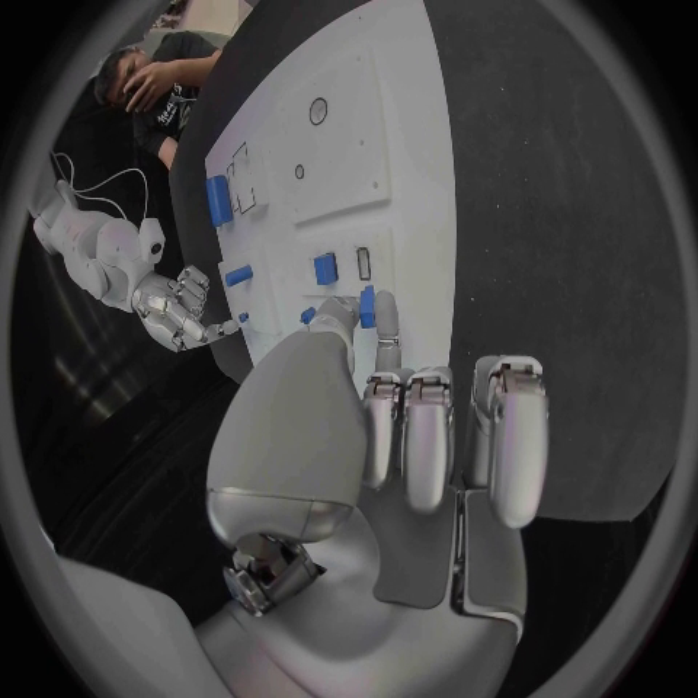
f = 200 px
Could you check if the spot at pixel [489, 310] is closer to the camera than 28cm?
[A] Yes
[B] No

[A]

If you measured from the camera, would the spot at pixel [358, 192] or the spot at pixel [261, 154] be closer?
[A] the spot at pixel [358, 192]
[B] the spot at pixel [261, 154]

[A]

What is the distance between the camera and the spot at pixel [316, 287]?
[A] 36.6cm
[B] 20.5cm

[B]

